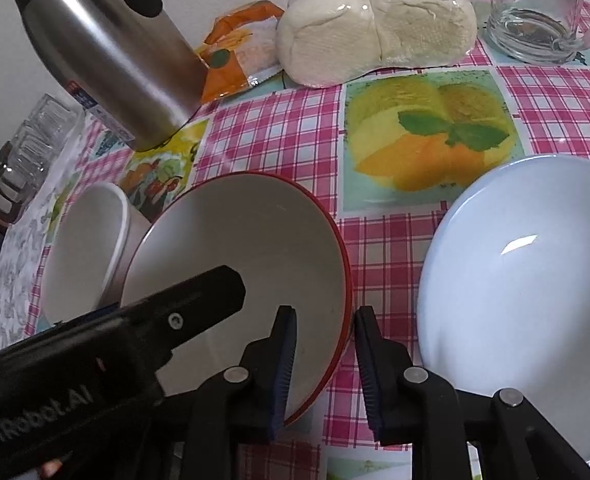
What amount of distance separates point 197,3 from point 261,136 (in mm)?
270

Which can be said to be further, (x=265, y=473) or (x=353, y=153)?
(x=353, y=153)

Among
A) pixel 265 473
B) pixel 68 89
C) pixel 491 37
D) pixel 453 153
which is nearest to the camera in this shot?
pixel 265 473

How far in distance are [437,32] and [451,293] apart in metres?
0.175

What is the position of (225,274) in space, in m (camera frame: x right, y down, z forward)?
(-0.025, 0.012, 0.113)

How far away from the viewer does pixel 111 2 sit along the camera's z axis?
0.178 metres

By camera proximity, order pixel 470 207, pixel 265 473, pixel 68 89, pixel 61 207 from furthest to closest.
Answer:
pixel 61 207, pixel 68 89, pixel 265 473, pixel 470 207

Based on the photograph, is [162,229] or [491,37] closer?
[162,229]

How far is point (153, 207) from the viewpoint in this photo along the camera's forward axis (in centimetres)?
25.5

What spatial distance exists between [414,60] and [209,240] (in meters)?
0.187

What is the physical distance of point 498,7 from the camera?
0.157 metres

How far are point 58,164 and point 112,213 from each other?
0.410 metres

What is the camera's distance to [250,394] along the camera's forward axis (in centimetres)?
7.4

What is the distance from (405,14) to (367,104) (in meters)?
0.071

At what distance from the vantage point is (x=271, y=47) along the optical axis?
0.235 metres

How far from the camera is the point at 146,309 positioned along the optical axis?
8.6 centimetres

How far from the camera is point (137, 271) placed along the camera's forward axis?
14.6 centimetres

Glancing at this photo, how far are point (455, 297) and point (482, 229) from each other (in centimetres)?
2.7

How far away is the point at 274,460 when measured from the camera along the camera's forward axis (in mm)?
138

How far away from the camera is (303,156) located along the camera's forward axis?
20.6 centimetres

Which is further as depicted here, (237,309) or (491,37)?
(491,37)

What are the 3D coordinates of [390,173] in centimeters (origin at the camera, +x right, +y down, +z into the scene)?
(5.5, -3.9, 17.6)

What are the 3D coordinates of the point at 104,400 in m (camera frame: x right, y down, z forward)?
(-0.041, 0.034, 0.052)
